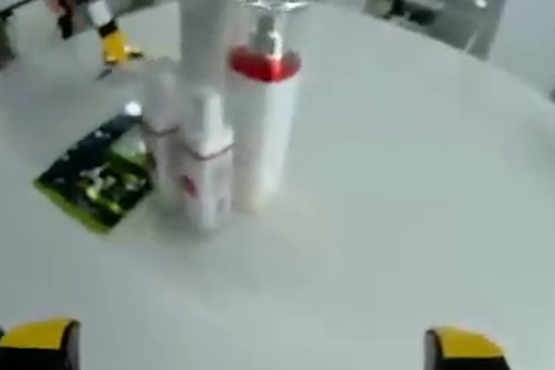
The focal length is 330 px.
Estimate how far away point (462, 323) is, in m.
0.20
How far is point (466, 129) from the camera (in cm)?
41.9
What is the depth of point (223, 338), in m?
0.19
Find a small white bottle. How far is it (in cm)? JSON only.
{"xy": [207, 134], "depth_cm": 18.8}
